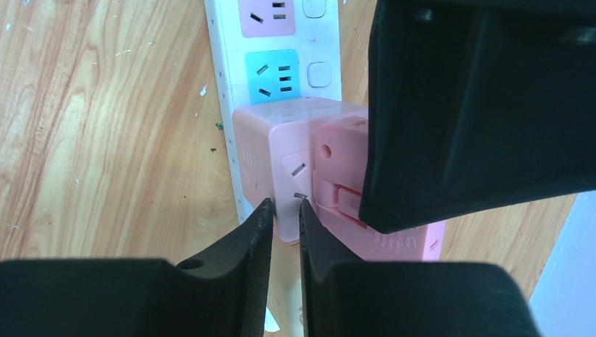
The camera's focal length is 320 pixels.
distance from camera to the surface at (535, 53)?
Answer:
Approximately 6.1 cm.
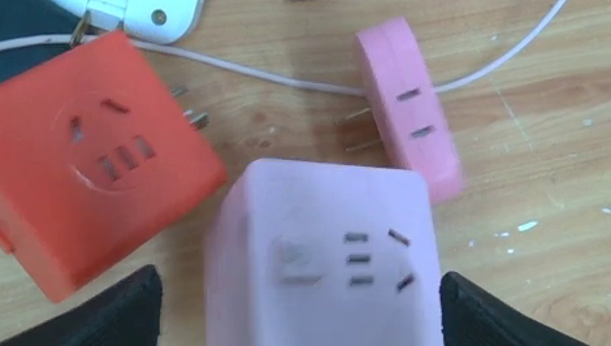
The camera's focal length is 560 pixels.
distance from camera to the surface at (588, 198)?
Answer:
Approximately 25.0 cm.
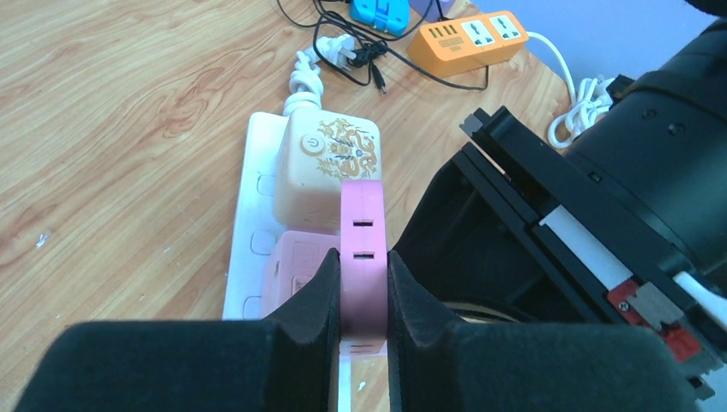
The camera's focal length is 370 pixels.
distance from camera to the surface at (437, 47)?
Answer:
Approximately 38.4 cm.
